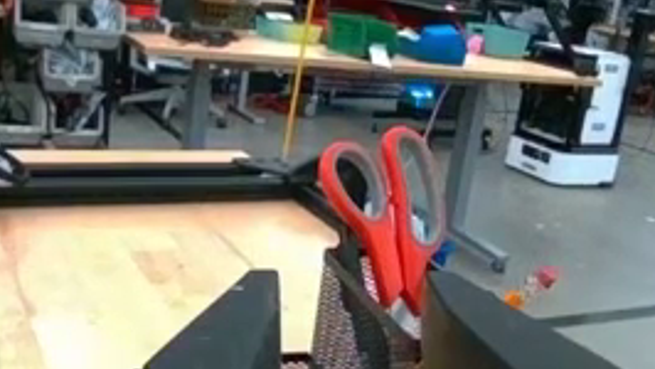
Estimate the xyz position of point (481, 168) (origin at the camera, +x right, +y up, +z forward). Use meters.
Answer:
(0.870, 0.094, 4.624)

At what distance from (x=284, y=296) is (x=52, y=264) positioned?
6.95 inches

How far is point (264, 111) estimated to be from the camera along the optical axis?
478.6 cm

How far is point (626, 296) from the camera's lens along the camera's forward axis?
3.135 m

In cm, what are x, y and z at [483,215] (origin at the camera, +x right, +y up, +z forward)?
(73.7, -14.6, 385.7)

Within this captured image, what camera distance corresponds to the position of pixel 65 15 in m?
2.214

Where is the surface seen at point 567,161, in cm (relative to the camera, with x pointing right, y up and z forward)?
(131.4, 13.1, 447.8)

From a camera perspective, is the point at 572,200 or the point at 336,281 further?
the point at 572,200

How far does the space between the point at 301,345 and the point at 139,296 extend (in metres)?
0.125

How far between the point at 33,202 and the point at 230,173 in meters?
0.215

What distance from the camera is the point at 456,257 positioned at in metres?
3.308

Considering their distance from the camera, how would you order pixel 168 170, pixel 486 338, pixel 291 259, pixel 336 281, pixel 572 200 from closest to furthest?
pixel 486 338 → pixel 336 281 → pixel 291 259 → pixel 168 170 → pixel 572 200

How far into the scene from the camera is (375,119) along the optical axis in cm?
503.3

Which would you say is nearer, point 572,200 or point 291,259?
point 291,259

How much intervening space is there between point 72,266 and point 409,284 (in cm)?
29.5

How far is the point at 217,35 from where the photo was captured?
2.673m

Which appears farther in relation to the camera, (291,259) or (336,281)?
(291,259)

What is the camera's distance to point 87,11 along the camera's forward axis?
2.247m

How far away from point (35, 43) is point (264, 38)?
0.869 m

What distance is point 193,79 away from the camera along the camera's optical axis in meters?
2.816

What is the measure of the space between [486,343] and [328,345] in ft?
1.165

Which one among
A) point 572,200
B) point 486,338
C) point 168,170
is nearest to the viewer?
point 486,338

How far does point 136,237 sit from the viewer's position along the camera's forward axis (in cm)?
66.5
